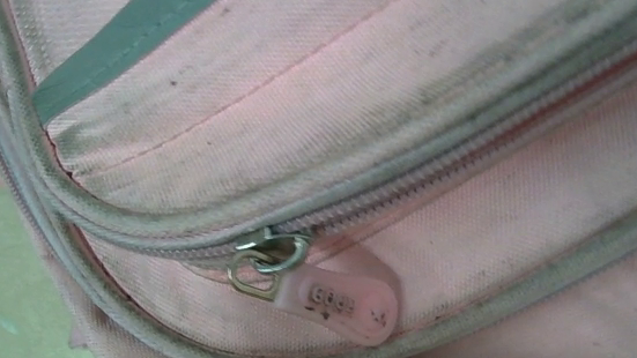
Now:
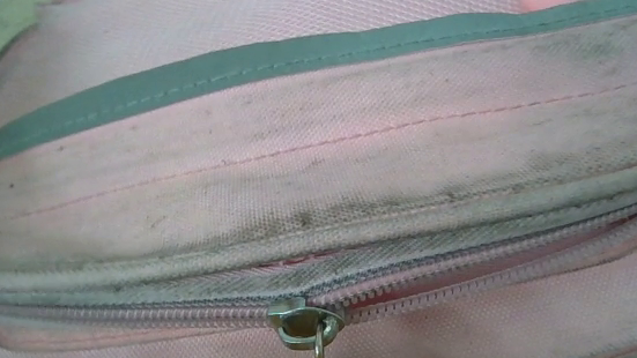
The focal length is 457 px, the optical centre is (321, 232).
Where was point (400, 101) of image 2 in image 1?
out of view
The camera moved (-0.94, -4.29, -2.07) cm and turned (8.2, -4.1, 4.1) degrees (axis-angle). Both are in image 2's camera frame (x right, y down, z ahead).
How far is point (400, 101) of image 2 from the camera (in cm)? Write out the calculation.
Match in image 1: out of view, so can't triangulate
Estimated depth ≈ 11.5 cm
